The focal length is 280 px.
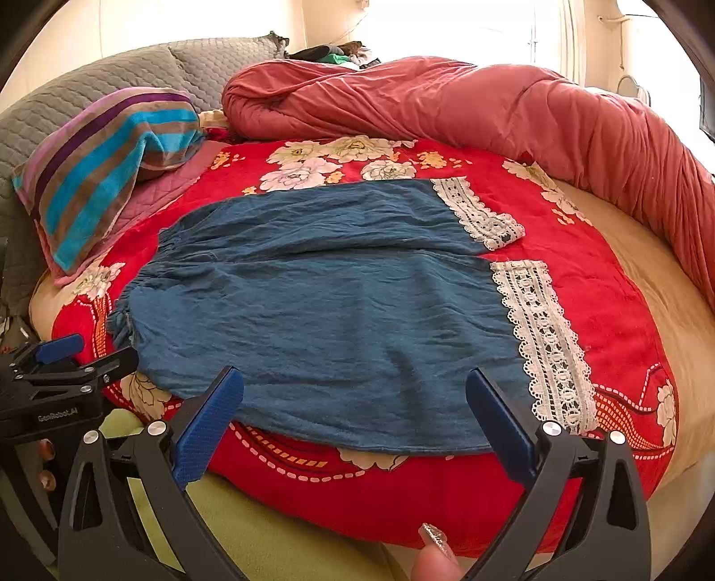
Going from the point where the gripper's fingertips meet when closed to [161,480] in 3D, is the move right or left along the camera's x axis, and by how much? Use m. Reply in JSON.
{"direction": "left", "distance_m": 0.047}

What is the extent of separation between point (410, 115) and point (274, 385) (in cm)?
65.5

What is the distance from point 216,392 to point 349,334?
14.4 centimetres

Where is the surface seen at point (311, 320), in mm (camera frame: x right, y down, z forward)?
(-38, 23, 238)

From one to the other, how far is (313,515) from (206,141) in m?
0.936

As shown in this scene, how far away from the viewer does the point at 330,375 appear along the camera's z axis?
0.651 feet

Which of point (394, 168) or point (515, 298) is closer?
point (515, 298)

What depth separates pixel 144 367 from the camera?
0.193 m

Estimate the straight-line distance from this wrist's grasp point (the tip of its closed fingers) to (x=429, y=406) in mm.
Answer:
80

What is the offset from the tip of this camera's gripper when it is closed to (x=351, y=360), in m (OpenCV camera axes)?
(-0.004, 0.014, 0.076)

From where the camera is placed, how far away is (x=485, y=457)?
14.9 cm

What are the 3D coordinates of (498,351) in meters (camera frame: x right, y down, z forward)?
(0.118, 0.047, 0.200)

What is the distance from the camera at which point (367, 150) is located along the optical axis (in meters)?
0.567

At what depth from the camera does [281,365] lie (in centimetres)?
20.7

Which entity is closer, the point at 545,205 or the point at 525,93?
the point at 545,205

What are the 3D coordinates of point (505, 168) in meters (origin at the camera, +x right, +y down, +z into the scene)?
(0.329, -0.275, 0.490)

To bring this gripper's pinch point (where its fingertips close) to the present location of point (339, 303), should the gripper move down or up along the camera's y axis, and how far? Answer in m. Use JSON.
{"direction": "up", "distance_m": 0.028}

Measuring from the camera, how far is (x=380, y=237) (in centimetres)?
30.5

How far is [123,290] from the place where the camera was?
262 mm

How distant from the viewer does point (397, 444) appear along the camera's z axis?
163 millimetres

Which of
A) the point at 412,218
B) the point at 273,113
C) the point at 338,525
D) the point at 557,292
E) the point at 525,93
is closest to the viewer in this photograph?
the point at 338,525

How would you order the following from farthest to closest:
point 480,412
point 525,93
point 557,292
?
point 525,93 → point 557,292 → point 480,412

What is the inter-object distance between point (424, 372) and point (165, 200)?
0.703 m

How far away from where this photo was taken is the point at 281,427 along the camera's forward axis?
17.3cm

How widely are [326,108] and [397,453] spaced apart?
0.770 m

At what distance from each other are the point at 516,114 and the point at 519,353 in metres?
0.636

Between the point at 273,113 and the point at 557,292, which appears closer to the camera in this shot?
the point at 557,292
